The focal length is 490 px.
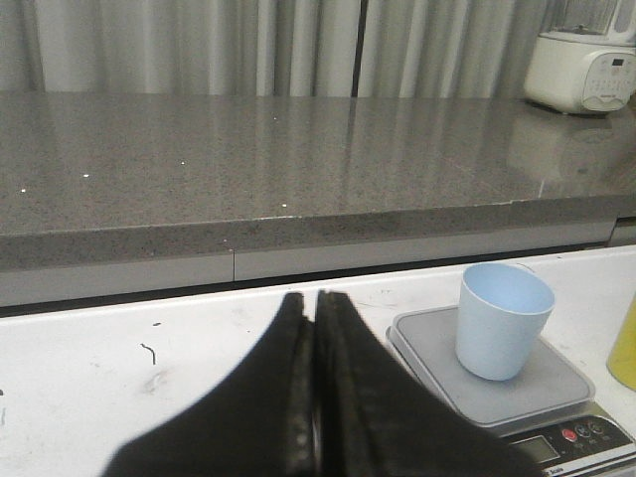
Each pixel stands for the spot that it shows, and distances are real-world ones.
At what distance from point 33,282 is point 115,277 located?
0.263 feet

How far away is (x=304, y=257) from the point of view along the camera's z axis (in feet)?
2.003

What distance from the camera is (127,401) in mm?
431

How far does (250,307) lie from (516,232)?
39.4 centimetres

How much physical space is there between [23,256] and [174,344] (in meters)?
0.177

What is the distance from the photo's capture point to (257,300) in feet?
1.906

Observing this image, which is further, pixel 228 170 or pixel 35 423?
pixel 228 170

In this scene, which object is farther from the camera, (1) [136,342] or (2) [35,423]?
(1) [136,342]

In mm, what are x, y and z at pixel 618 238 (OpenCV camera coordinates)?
(478, 34, 785)

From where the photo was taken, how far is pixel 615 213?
738 mm

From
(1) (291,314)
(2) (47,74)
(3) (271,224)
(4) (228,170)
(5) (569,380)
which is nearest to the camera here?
(1) (291,314)

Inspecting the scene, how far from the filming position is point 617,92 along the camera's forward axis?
1.172 meters

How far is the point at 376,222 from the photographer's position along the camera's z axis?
60.9cm

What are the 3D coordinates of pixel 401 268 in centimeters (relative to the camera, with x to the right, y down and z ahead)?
(11.4, 7.2, 66.7)

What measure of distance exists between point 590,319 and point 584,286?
0.080 m

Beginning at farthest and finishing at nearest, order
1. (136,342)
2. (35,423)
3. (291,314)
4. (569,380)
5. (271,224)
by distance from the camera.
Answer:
(271,224), (136,342), (569,380), (35,423), (291,314)

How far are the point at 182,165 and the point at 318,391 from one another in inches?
25.17

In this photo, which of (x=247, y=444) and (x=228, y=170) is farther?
(x=228, y=170)

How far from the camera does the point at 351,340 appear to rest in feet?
0.315

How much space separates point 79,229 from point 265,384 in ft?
1.613

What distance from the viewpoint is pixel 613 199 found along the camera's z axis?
720mm

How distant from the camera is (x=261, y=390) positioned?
0.247 ft

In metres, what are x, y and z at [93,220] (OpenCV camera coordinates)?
(-0.242, 0.004, 0.527)
